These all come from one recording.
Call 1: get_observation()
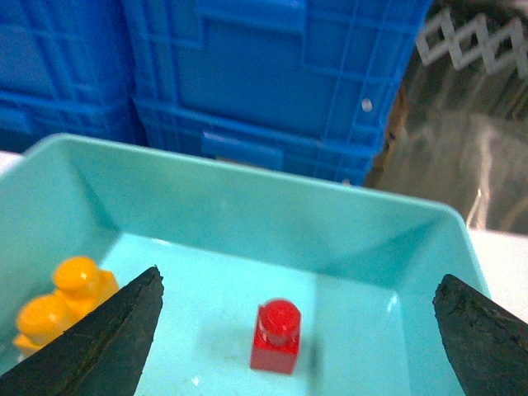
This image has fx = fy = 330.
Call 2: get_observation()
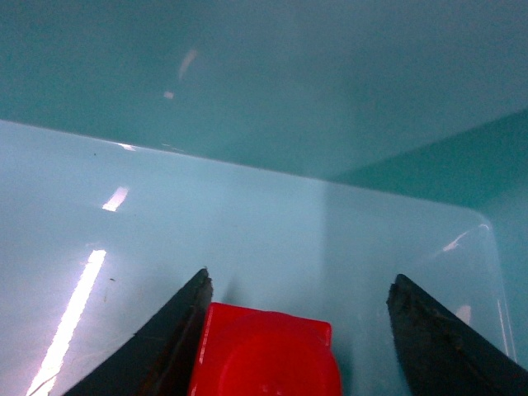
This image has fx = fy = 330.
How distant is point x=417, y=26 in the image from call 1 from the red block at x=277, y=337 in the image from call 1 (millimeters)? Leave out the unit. 285
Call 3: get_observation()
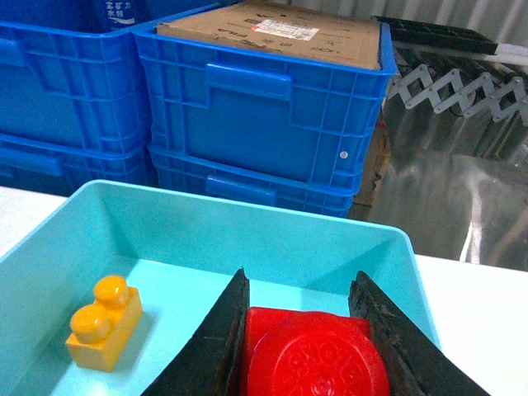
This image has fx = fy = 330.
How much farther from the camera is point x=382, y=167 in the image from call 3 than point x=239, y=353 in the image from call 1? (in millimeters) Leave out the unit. 591
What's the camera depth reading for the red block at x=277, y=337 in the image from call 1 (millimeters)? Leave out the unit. 204
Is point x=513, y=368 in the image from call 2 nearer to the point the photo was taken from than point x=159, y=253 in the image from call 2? Yes
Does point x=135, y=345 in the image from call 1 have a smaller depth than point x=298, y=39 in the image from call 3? Yes
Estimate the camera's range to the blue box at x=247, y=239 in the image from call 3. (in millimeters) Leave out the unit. 337
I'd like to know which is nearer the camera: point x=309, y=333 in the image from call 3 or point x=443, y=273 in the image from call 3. point x=309, y=333 in the image from call 3
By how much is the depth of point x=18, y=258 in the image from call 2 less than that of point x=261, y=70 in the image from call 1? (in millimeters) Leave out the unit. 233
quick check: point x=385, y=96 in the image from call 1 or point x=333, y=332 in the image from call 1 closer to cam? point x=333, y=332 in the image from call 1
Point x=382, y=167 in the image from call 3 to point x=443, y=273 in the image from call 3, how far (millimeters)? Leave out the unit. 469
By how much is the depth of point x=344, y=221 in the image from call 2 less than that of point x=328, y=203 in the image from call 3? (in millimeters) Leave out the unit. 328
